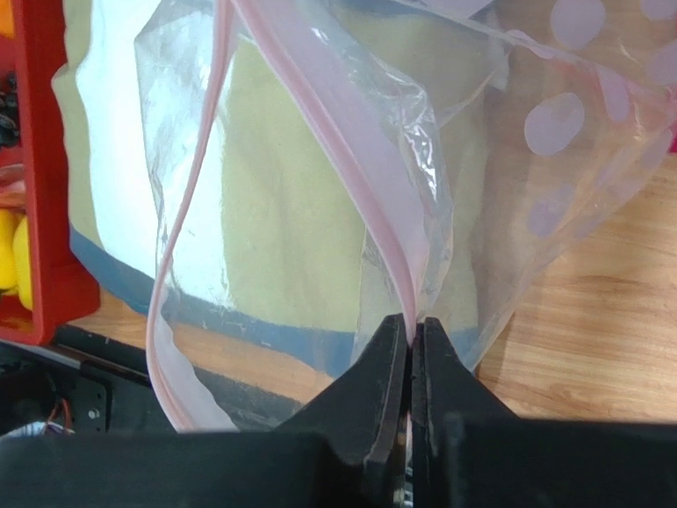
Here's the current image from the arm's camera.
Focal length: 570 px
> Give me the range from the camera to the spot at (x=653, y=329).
14.6in
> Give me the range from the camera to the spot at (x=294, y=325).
14.4in
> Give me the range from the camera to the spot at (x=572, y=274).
15.5in
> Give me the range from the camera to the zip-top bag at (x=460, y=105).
11.3in
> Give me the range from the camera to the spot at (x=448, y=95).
11.2in
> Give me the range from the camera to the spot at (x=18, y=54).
21.3in
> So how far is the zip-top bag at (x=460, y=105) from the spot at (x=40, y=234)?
17.2in
